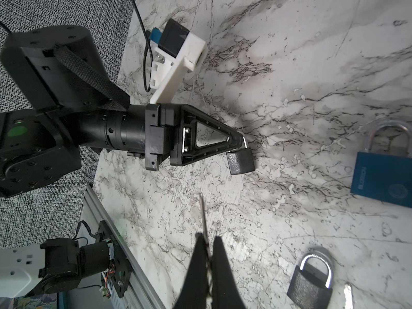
Say how much deeper pixel [142, 73] sits than the small dark padlock at [240, 161]. Measure in mm. Just the number. Answer: 251
Measure how far the small dark padlock at [240, 161] and the blue padlock at [387, 181] are from each other. Measure in mm. Just the number. Answer: 129
Checking: how far is pixel [23, 133] from my camera right now? Measure in mm. Just the number. Answer: 183
